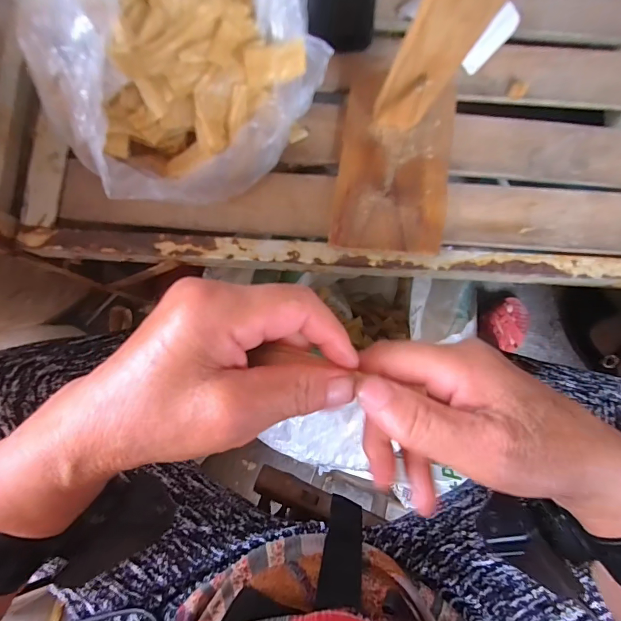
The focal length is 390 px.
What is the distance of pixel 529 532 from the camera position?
20.8 centimetres

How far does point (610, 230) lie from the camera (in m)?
0.370

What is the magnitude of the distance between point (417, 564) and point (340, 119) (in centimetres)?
40.7

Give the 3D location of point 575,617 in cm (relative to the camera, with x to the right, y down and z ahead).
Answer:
(20.5, 23.8, 29.9)

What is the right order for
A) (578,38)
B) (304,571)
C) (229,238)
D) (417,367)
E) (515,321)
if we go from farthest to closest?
(515,321) > (578,38) > (229,238) > (304,571) > (417,367)

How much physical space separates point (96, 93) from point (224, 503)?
0.362m

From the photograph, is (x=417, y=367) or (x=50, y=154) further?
(x=50, y=154)

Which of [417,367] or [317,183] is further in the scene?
[317,183]

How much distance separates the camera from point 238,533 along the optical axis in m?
0.354

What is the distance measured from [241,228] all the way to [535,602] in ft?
1.305

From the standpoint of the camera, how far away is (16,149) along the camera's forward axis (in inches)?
13.90

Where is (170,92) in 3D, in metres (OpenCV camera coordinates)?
(-0.112, -0.174, 0.308)

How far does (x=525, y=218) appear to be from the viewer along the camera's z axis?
1.213 ft

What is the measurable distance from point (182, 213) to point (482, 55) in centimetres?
33.0

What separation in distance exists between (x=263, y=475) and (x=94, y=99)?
0.395m

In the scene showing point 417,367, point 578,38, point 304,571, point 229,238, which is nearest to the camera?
point 417,367

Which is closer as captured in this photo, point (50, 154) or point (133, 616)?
point (133, 616)

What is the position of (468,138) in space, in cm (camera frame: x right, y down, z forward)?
(15.0, -16.3, 36.6)

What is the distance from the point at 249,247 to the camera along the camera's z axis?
0.356 meters

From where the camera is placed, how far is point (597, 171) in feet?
1.237

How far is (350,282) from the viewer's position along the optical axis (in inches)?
23.81

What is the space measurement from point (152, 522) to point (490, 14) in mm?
346

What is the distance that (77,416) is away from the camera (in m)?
0.146
